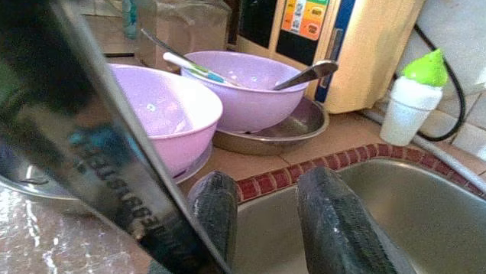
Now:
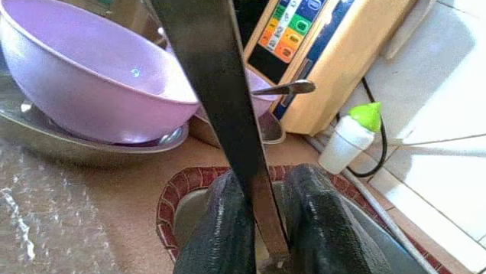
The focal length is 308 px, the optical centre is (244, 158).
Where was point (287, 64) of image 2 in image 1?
[316, 41]
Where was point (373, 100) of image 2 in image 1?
[433, 47]
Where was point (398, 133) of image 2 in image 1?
[477, 77]
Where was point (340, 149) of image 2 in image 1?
[402, 117]
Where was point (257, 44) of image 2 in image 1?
[281, 29]
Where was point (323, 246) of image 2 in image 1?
on the gripper
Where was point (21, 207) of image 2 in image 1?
[59, 267]
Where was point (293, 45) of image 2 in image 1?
[317, 19]
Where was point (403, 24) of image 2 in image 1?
out of view
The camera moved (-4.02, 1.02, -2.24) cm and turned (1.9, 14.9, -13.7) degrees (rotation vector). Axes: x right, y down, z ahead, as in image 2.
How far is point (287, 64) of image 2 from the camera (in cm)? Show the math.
Match in image 1: (316, 41)
Lens distortion: small
With the camera's turn undone = (316, 41) rotated by (-1.9, -14.9, 13.7) degrees = (258, 67)
Disparity in x = 258 - 287 = -29 px
Pixels from centre = 258 - 244 = 14 px
Depth = (focal length * move right - pixels from centre * move ahead) / disparity = (308 * (-4.02) - 14 * (-2.24)) / (-29) = (-1238.16 - (-31.36)) / (-29) = -1206.8 / (-29) = 41.6 cm
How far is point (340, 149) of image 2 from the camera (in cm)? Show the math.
Match in image 1: (402, 117)
Lens distortion: small
With the camera's turn undone = (402, 117) rotated by (-1.9, -14.9, 13.7) degrees = (315, 157)
Disparity in x = 315 - 340 = -25 px
Pixels from centre = 315 - 244 = 71 px
Depth = (focal length * move right - pixels from centre * move ahead) / disparity = (308 * (-4.02) - 71 * (-2.24)) / (-25) = (-1238.16 - (-159.04)) / (-25) = -1079.12 / (-25) = 43.2 cm
